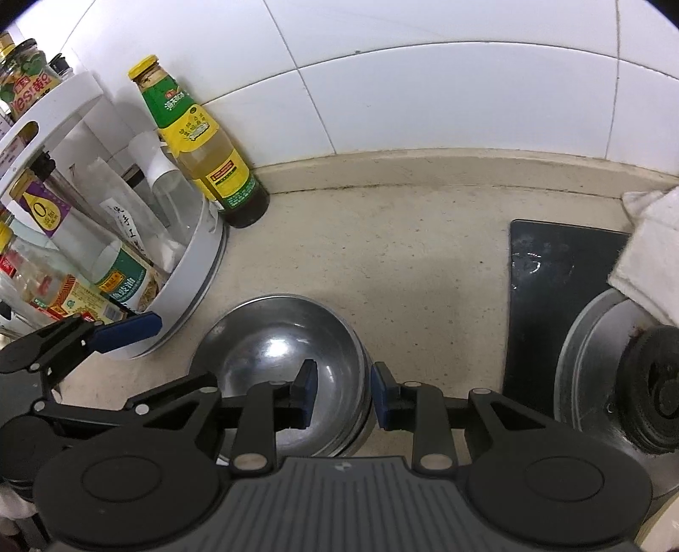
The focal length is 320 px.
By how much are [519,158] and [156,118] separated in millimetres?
398

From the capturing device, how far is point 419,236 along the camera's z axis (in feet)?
1.02

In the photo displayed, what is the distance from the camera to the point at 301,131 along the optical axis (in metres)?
0.34

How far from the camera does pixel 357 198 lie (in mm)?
372

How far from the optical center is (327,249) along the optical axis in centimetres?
34.2

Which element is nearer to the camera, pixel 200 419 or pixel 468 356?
pixel 200 419

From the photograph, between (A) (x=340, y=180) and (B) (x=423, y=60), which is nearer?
(B) (x=423, y=60)

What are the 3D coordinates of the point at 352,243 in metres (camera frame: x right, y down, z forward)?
(0.011, -0.055, 0.335)

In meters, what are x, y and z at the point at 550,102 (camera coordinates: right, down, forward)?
(0.201, -0.185, 0.213)

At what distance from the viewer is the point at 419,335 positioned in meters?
0.26

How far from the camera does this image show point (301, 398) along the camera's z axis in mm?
101

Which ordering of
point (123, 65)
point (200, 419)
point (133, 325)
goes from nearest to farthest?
point (200, 419), point (133, 325), point (123, 65)

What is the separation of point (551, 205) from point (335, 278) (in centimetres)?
24.8

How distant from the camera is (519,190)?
0.30 metres

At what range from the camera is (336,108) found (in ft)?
1.00

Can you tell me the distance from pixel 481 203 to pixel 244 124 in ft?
0.99

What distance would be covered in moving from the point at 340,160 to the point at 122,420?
1.126 feet

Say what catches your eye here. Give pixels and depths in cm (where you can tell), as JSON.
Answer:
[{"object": "burner", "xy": [653, 390]}, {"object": "white round rack", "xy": [186, 288], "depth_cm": 34.1}]
